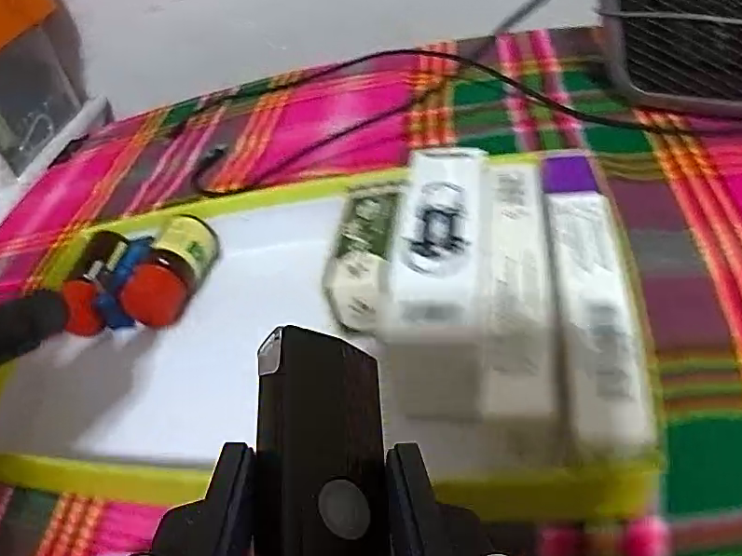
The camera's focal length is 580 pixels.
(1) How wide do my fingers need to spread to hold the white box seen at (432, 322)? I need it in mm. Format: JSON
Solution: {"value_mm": 30}
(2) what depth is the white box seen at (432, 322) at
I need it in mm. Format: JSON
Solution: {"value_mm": 170}
